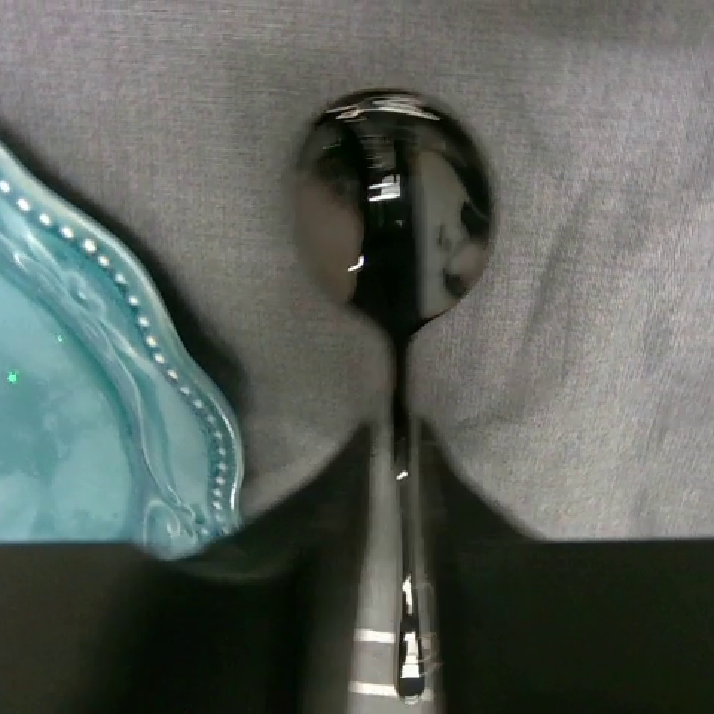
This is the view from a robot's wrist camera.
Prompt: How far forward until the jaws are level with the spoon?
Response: about 2.0 cm

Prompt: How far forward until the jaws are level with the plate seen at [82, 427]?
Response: about 0.9 cm

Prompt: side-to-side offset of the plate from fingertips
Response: left: 8.7 cm

